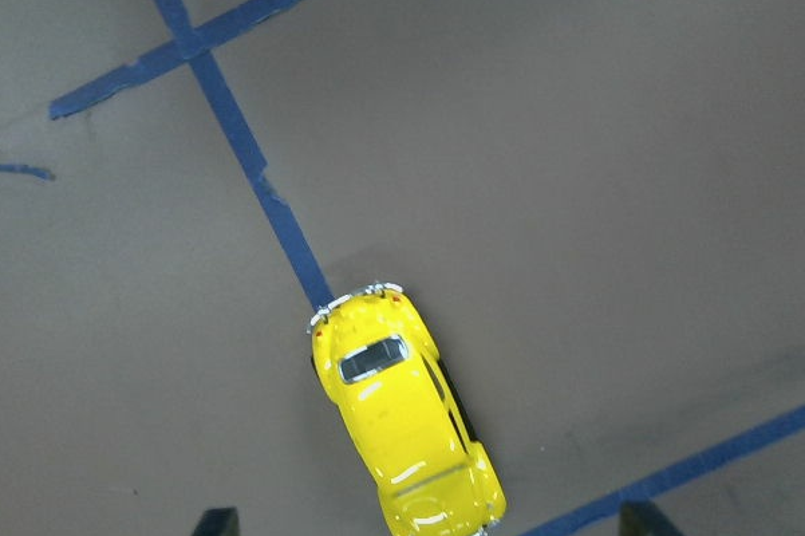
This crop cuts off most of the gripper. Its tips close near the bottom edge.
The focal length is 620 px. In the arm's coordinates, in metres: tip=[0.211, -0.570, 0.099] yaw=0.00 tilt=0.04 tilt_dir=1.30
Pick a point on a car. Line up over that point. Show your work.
Car: pixel (381, 370)
Where the gripper would land: (410, 436)
Offset right in the picture ≈ -0.010 m
Offset up in the picture ≈ 0.025 m
Picture right, in the arm's axes = (cos(yaw), sin(yaw)) = (cos(0.00), sin(0.00)) = (1.000, 0.000)
Picture up, in the arm's axes = (-sin(yaw), cos(yaw)) = (0.000, 1.000)
Move = offset right · picture right + offset up · picture up = -0.010 · (1.000, 0.000) + 0.025 · (0.000, 1.000) = (-0.010, 0.025) m
Goal = tip + move = (0.211, -0.570) + (-0.010, 0.025) = (0.201, -0.545) m
Distance to move = √((-0.010)² + 0.025²) = 0.027 m
Lined up before moving (within 0.02 m)? 0.027 ≥ 0.02, so no
